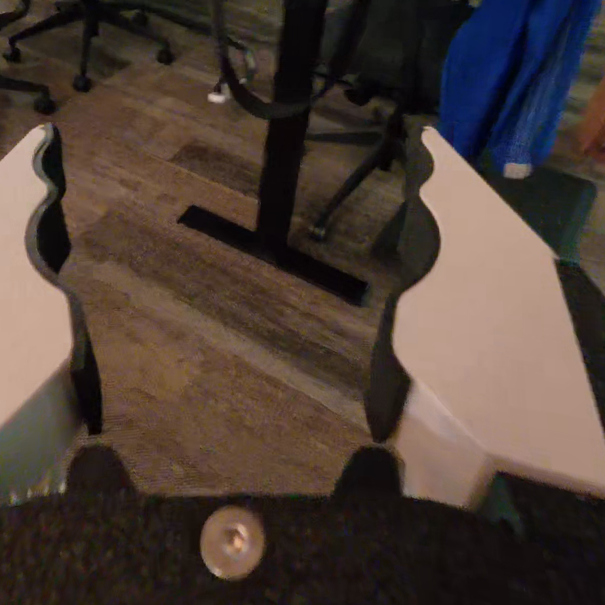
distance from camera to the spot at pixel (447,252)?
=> 9.5 cm.
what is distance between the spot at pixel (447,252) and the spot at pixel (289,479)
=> 112.6 cm.
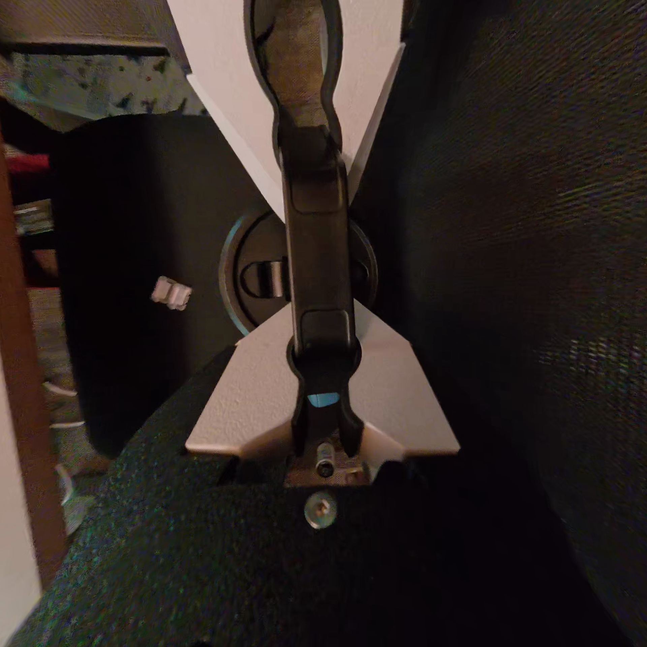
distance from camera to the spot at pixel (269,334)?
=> 10.2 cm.
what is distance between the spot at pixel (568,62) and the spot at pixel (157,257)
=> 45.1 cm.
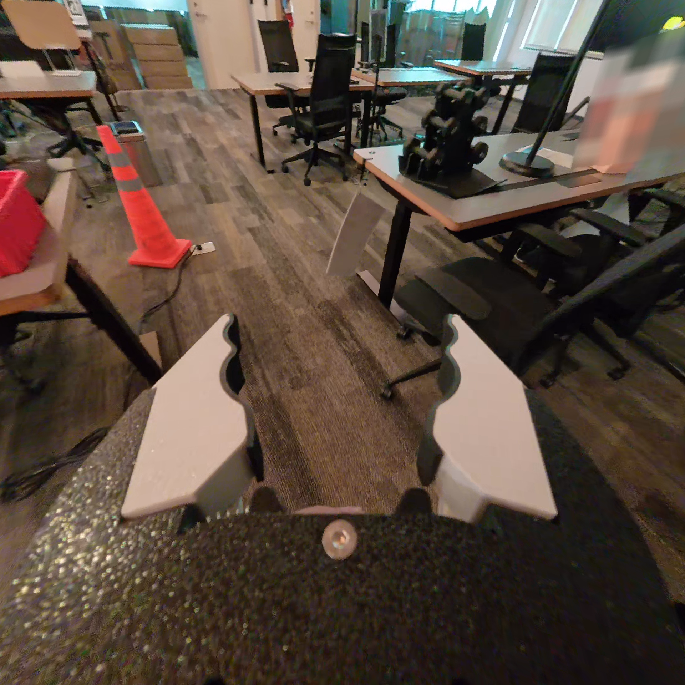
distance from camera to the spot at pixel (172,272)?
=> 181.7 cm.
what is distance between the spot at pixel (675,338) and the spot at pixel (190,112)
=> 583.9 cm.
